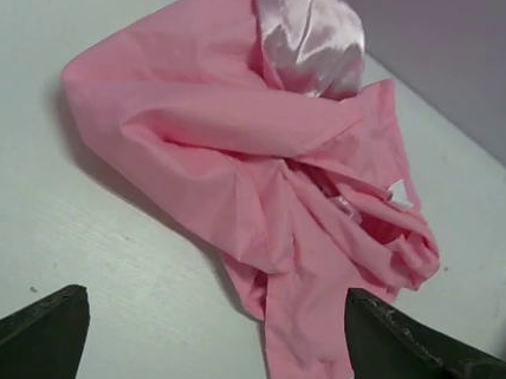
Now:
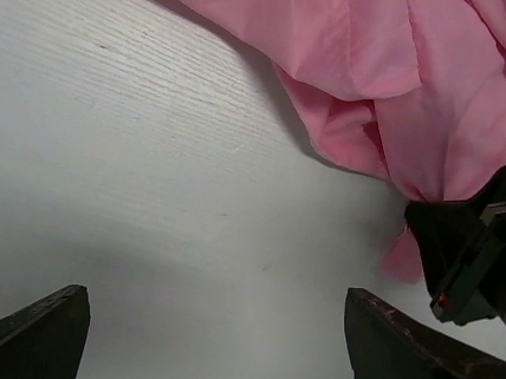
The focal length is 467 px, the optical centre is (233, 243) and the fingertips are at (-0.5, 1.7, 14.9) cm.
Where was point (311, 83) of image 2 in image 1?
[249, 263]
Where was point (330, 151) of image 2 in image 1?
[253, 309]
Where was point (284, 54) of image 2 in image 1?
[232, 248]
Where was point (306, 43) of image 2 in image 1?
[245, 243]
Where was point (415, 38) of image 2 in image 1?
[294, 245]
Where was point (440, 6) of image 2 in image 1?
[310, 233]
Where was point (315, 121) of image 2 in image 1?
[244, 289]
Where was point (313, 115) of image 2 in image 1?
[243, 286]
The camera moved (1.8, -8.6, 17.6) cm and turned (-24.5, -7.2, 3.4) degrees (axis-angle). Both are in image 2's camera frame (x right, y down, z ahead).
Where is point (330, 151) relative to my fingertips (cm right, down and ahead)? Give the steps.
In image 1: (253, 309)
Lens distortion: small
With the camera's turn undone = (253, 309) rotated by (24.5, 7.2, -3.4) degrees = (313, 101)
Parallax in y = 101 - 151 = -50 px
Pixels from centre = 101 - 243 = -142 px
Depth = (focal length × move down - pixels from centre × move ahead) / parallax = (467 × (-8.6) - (-142) × 17.6) / (-50) = (-4016.2 - (-2499.2)) / (-50) = -1517 / (-50) = 30.3 cm
Right of the camera = (x - centre x) × depth / focal length = (330 - 233) × 30.3 / 467 = 6.3 cm
Down from the camera = (y - centre y) × depth / focal length = (151 - 243) × 30.3 / 467 = -6.0 cm
Offset = (right, down, depth) - fingertips = (6.3, -6.0, 30.3) - (-0.5, 1.7, 14.9) = (6.8, -7.7, 15.4) cm
If I closed now, would that point be between the fingertips? no
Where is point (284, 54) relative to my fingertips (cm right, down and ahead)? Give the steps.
In image 1: (232, 248)
Lens distortion: too large to triangulate
Depth ≈ 25.5 cm
Right of the camera = (x - centre x) × depth / focal length = (284 - 233) × 25.5 / 467 = 2.8 cm
Down from the camera = (y - centre y) × depth / focal length = (54 - 243) × 25.5 / 467 = -10.3 cm
Offset = (right, down, depth) - fingertips = (2.8, -10.3, 25.5) - (-0.5, 1.7, 14.9) = (3.3, -12.0, 10.6) cm
If I closed now, would that point be between the fingertips? no
